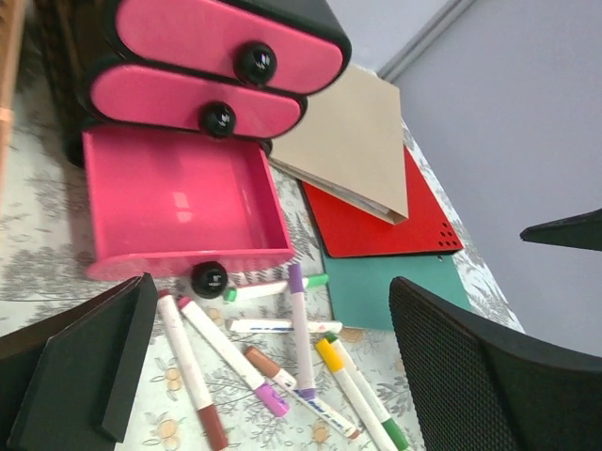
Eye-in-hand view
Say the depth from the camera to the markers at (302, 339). roughly 0.35 meters
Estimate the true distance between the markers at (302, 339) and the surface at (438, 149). roughly 0.59 meters
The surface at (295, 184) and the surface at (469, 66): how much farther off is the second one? roughly 0.28 meters
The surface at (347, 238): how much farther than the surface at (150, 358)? roughly 0.19 meters
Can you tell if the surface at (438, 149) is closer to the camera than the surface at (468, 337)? no
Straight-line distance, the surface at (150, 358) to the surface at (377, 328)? roughly 0.25 meters
